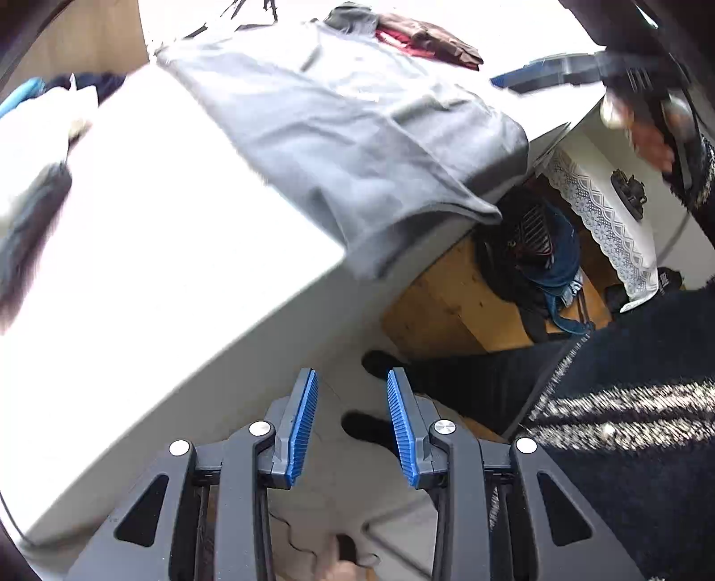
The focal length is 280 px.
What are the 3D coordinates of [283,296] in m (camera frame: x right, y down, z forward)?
(-0.041, -0.004, 0.160)

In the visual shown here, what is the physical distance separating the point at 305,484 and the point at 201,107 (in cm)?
102.5

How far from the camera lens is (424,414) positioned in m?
0.085

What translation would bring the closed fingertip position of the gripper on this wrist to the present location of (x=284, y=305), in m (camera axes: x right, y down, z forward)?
(-0.040, -0.034, 0.031)

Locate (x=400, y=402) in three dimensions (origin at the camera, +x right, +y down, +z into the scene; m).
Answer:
(0.017, 0.035, 0.092)

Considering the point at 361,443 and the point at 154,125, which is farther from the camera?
the point at 361,443

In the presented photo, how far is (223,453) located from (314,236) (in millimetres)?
142

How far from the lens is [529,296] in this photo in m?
0.697

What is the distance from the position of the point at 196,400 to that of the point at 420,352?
861mm

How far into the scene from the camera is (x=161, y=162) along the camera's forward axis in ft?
0.613

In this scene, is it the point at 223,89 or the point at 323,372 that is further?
the point at 323,372

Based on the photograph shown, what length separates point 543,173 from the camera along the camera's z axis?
2.498ft

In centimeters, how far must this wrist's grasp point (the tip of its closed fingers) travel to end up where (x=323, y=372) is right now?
86.2

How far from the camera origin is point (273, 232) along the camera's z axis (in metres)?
0.174

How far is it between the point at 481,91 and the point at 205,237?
0.507 m

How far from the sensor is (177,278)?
153mm

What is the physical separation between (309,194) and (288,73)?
0.223 m

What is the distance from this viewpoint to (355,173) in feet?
0.636

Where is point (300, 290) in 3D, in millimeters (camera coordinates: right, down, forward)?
(-31, -8, 164)

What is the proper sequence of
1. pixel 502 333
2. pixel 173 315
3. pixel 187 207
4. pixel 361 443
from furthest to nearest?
pixel 361 443 → pixel 502 333 → pixel 187 207 → pixel 173 315

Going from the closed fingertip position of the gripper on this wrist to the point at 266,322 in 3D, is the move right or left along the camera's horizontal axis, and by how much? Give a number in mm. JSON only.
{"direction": "left", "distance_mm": 52}

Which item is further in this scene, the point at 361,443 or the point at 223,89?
the point at 361,443

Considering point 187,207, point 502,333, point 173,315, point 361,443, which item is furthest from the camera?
point 361,443

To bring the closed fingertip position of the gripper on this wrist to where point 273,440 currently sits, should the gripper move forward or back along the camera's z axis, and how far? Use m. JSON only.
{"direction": "back", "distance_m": 0.056}

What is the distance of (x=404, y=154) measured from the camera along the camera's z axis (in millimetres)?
205

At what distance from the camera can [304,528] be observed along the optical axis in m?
0.722

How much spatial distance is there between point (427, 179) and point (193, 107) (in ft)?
0.931
